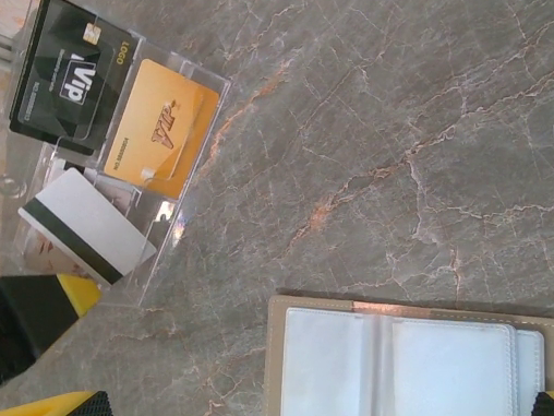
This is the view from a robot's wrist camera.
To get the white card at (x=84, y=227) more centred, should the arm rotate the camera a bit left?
yes
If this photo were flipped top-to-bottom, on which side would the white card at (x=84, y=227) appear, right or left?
left
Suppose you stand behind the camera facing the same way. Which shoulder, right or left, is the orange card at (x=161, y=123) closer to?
left
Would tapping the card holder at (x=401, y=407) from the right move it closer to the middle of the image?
yes
